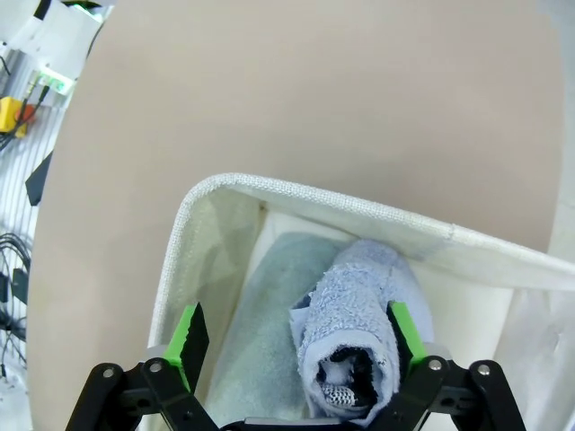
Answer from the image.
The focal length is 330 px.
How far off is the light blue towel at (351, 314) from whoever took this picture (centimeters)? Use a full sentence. From the viewpoint of this photo, the light blue towel at (351, 314) is 10.8 centimetres away.
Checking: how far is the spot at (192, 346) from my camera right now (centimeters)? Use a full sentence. The distance from the camera to the spot at (192, 346) comes out to 11.6 centimetres.
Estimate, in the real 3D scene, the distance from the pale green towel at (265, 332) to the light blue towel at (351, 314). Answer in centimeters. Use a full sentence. The estimated distance from the light blue towel at (351, 314) to the pale green towel at (265, 332) is 11.1 centimetres.
